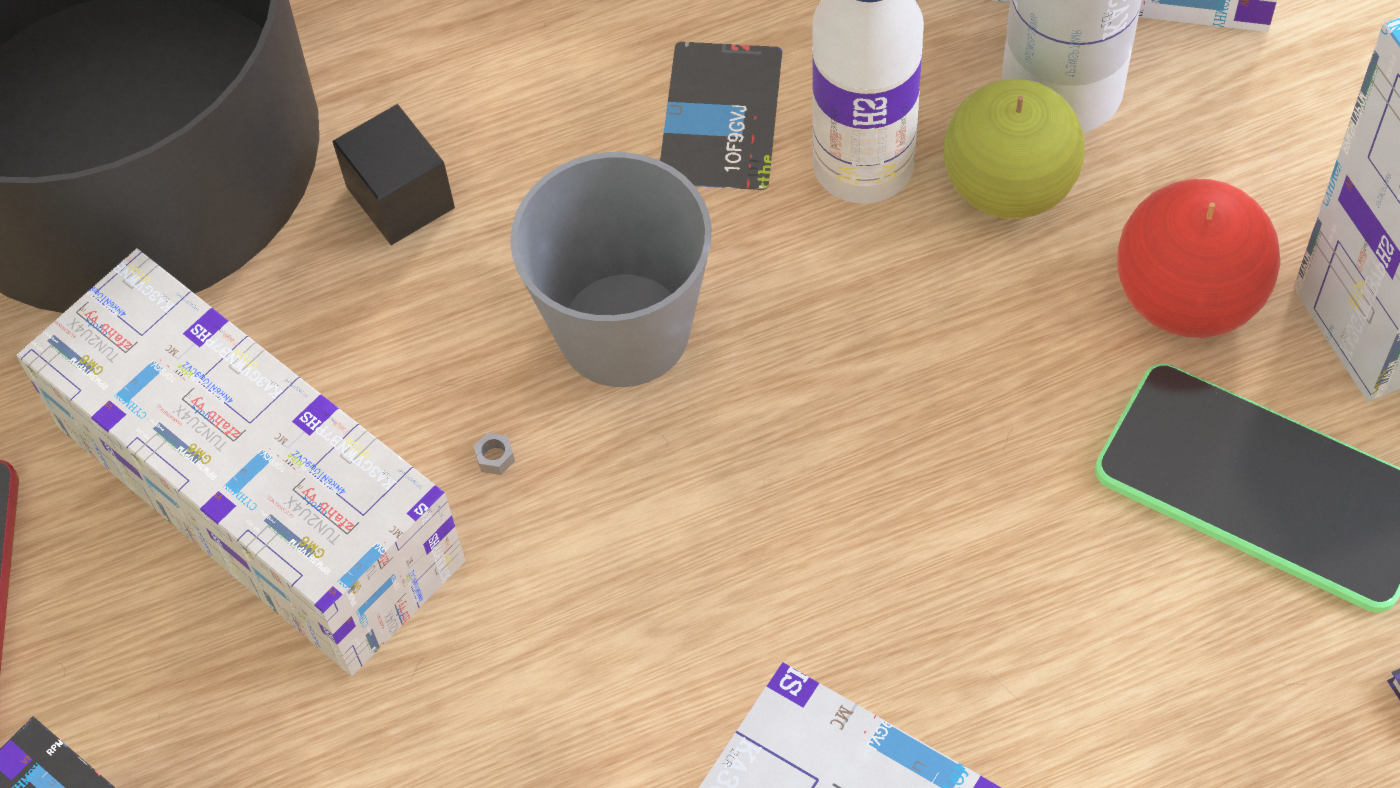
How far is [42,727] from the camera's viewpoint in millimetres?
928

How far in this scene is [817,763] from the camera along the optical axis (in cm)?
98.4

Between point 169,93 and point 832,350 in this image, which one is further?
point 169,93

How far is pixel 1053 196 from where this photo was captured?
1.08 metres

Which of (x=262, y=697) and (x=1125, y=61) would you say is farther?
(x=1125, y=61)

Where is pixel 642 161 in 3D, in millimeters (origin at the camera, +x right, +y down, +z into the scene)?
(-26, -103, 1041)

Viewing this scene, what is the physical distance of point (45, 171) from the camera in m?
1.15

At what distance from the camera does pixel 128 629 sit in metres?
1.03

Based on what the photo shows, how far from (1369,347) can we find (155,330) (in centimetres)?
53.4

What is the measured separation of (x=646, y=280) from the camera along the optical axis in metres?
1.10

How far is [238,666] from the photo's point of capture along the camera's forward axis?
1017 mm

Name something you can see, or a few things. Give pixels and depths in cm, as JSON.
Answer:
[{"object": "cup", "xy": [614, 263], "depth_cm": 109.6}, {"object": "card", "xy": [722, 114], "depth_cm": 114.9}]

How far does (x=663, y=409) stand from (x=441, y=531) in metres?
0.13

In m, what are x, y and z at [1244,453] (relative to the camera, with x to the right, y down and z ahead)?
(0.242, 0.026, 1.038)

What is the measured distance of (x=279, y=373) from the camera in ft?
3.31

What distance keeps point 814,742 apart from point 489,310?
263mm

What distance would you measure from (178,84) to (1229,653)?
580 mm

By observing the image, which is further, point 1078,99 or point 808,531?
point 1078,99
